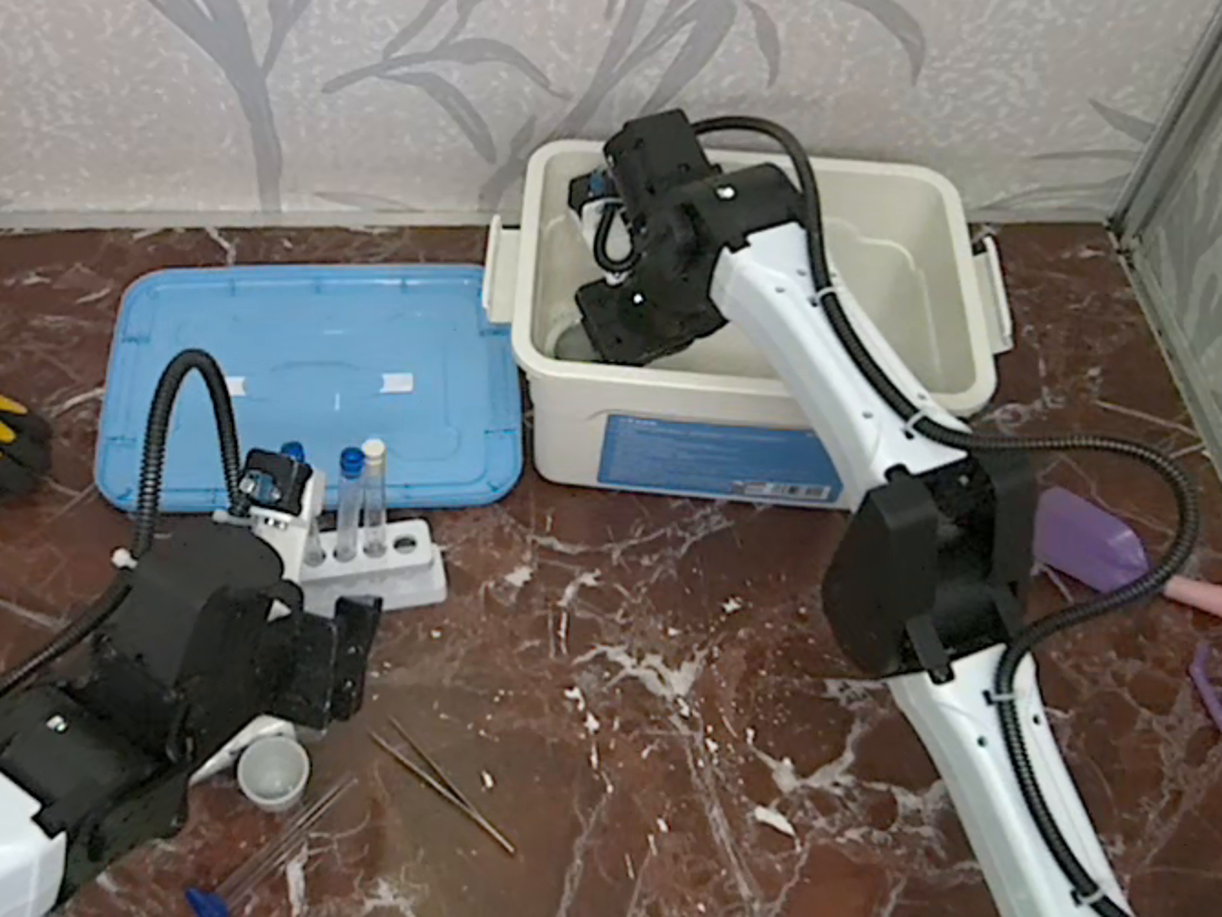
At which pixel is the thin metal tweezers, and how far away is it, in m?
(430, 771), 0.903 m
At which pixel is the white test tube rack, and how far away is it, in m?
(395, 563), 0.973 m
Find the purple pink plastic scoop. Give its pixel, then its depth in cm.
(1102, 552), 101.9 cm
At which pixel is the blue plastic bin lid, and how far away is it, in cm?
(422, 364), 113.5 cm
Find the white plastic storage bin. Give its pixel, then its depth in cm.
(928, 291), 104.0 cm
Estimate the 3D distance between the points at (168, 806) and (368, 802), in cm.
30.9
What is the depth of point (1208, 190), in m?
1.191
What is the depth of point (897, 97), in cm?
120.2
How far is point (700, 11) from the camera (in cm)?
113.1
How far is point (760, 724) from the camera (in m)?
0.941
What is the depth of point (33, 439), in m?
1.090
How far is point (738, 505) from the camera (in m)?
1.052
